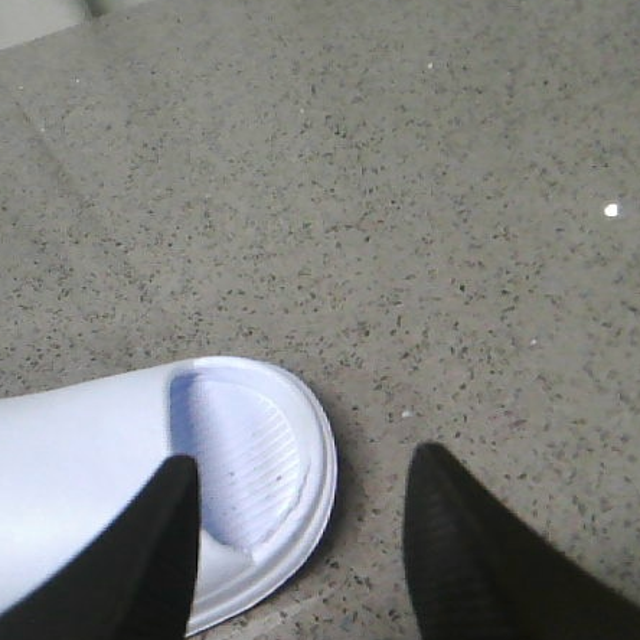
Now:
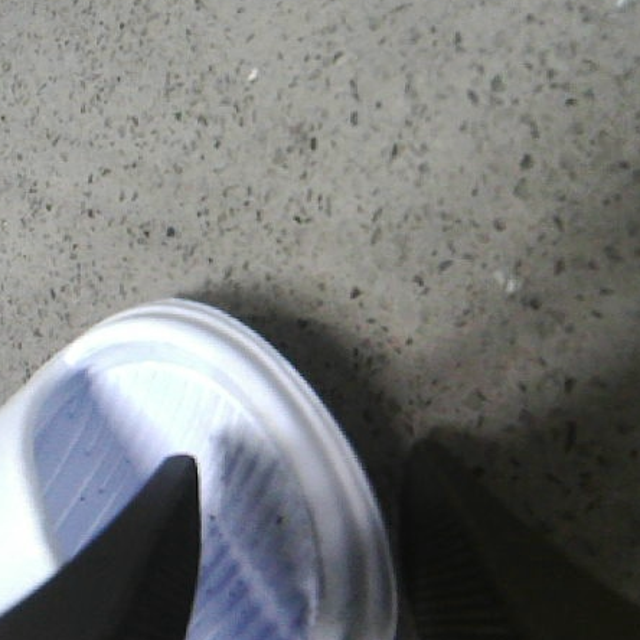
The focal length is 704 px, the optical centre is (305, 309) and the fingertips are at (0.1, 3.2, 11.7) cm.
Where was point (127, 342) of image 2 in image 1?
[233, 368]
